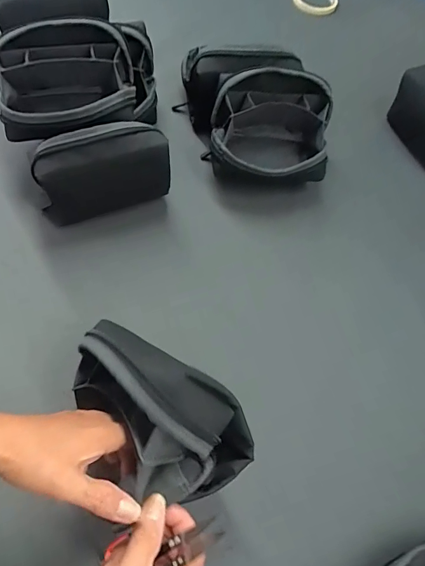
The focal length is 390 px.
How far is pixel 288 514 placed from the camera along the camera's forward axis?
0.474 m

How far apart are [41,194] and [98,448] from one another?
1.346 feet

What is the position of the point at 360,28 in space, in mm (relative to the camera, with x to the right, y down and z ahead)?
(303, -526, 823)

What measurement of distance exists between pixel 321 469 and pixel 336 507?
0.044 metres

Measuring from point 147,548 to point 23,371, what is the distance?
1.448ft

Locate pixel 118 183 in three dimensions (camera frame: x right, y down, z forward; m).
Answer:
(-0.119, -0.124, 0.477)

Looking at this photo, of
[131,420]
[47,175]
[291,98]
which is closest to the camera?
[131,420]

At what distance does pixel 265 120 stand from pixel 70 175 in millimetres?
302

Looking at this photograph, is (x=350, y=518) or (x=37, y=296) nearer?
(x=350, y=518)

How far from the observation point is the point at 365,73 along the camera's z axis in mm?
753

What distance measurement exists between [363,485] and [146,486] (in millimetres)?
321

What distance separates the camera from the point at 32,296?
0.564 metres

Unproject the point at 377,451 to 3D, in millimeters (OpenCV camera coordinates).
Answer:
(207, 214, 505)

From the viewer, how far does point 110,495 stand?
0.827 ft

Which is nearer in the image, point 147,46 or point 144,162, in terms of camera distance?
point 144,162

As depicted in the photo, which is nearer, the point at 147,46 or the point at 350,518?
the point at 350,518

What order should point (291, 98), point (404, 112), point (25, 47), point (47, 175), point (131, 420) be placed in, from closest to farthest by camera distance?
1. point (131, 420)
2. point (47, 175)
3. point (25, 47)
4. point (291, 98)
5. point (404, 112)

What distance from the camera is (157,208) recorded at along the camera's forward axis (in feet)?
1.834

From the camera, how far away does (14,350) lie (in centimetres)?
59.0

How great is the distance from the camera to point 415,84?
63.5 centimetres

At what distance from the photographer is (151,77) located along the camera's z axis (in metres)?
0.607

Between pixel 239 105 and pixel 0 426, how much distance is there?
1.607ft

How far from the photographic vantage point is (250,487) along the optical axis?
1.634 feet
